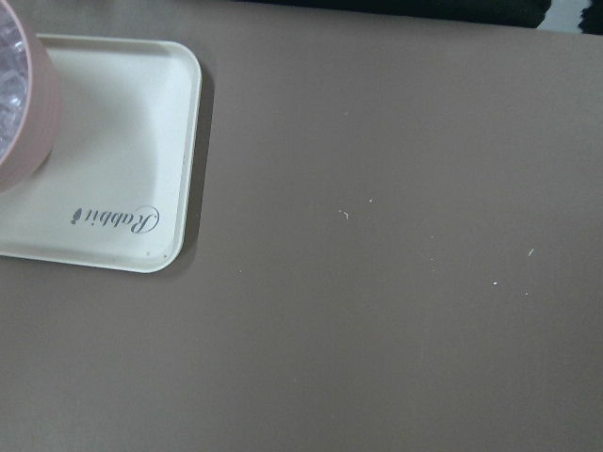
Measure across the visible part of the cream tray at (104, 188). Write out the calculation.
Physical size ≈ 22.0 cm
Opposite edges: (86, 266), (113, 39)
Size in the image = √((113 − 86)² + (266 − 39)²) = 229 px
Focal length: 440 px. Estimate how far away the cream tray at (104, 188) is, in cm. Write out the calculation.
Depth = focal length × physical size ÷ size in the image = 440 × 22.0 ÷ 229 = 42.3 cm
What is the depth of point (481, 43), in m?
0.398
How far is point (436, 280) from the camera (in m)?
0.393
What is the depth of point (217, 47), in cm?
42.0
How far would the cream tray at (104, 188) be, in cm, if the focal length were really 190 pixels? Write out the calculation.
Depth = focal length × physical size ÷ size in the image = 190 × 22.0 ÷ 229 = 18.3 cm
